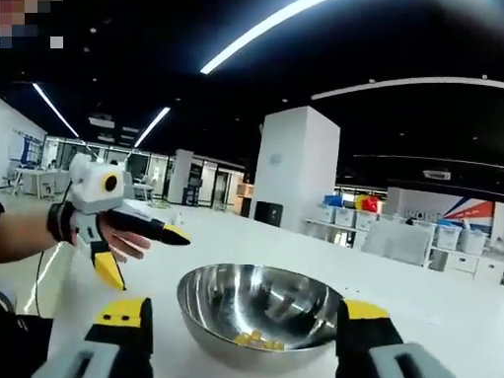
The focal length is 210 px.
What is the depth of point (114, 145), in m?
5.600
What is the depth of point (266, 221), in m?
3.004
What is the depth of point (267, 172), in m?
3.500
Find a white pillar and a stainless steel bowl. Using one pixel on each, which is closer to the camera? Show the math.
White pillar: at (297, 166), depth ≈ 301.2 cm
Stainless steel bowl: at (227, 300), depth ≈ 26.3 cm
Depths: 26.3 < 301.2
Closer: stainless steel bowl
